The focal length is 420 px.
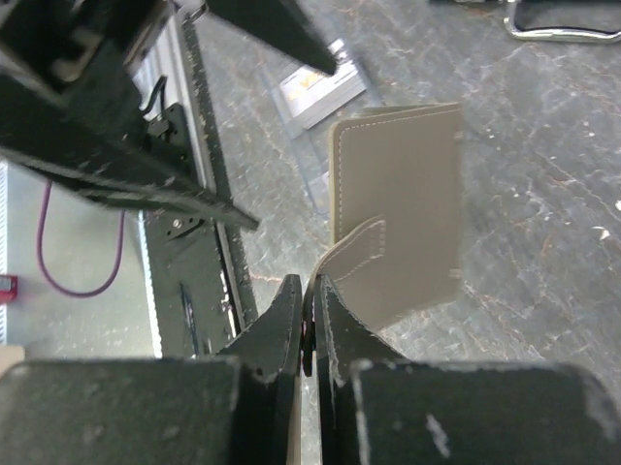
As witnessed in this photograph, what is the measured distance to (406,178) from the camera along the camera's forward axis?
0.182m

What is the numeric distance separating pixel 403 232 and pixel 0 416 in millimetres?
167

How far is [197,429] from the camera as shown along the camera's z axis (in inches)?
1.18

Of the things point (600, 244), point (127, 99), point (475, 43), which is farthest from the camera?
point (475, 43)

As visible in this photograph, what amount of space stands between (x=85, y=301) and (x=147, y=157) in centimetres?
54.7

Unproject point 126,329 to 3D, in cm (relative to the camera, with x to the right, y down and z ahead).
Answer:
(-24.6, 13.1, 56.0)

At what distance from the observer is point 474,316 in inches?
14.02

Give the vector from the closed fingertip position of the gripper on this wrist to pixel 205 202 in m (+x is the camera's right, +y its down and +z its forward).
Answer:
(-0.045, -0.030, 0.028)

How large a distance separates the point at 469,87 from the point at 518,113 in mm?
55

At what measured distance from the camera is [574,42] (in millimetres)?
363

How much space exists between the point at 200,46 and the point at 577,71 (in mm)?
494

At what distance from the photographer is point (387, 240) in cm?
17.9

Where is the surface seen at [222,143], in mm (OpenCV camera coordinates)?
(-115, -117, 552)

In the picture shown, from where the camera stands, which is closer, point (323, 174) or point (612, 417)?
point (612, 417)

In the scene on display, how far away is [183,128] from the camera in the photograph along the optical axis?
582mm

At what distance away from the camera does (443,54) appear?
0.423 m

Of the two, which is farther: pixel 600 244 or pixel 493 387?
pixel 600 244

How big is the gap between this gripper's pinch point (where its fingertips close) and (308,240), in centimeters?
30.6

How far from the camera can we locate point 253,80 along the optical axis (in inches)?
21.61

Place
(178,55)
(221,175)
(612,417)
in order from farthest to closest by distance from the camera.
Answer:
1. (178,55)
2. (221,175)
3. (612,417)

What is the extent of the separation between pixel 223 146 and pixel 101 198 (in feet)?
1.221

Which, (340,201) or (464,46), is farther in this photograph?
(464,46)

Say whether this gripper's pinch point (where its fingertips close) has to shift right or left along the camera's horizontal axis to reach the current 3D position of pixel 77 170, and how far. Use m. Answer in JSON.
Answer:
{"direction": "left", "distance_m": 0.079}

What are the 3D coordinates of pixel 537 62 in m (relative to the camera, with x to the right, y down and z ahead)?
(0.205, -0.154, 0.375)

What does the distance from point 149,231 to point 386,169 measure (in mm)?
475

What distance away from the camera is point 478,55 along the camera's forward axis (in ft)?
1.326

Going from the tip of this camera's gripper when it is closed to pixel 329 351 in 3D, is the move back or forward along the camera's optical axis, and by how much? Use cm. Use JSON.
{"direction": "back", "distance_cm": 6.9}
